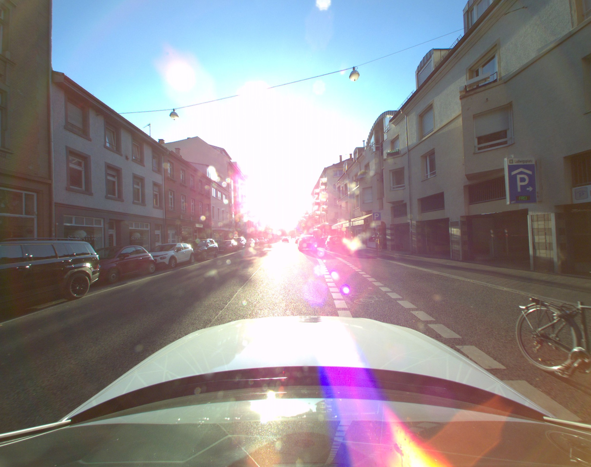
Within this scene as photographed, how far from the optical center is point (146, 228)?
1781 centimetres

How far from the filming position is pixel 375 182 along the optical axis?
2217cm

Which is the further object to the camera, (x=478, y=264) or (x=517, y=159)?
(x=478, y=264)

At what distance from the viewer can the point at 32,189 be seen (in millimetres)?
9709

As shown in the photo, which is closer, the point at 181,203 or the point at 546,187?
the point at 546,187

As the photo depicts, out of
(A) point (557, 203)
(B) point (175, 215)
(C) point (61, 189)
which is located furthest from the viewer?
(B) point (175, 215)

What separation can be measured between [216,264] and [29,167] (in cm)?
915

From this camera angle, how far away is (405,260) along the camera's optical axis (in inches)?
510

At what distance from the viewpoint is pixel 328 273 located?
9.13m

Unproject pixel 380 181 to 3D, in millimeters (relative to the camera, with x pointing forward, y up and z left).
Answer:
(22241, 4987, -8145)

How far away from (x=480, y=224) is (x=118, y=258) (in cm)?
2151

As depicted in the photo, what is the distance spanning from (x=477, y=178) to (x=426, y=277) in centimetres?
615

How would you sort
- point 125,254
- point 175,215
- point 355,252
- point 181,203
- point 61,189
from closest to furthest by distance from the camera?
1. point 125,254
2. point 61,189
3. point 355,252
4. point 175,215
5. point 181,203

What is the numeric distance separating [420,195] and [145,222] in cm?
2031

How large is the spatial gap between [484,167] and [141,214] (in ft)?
69.8

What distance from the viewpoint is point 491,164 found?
920 cm

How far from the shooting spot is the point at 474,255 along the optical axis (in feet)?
38.2

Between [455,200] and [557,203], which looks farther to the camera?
[455,200]

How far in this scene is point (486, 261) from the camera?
10.5 m

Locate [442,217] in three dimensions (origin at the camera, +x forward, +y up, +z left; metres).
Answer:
(13.07, 0.86, -8.42)

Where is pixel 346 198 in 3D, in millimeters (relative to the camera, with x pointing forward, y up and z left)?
(33530, 5110, -7076)

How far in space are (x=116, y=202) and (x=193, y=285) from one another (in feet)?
37.5

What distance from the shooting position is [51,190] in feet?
34.3
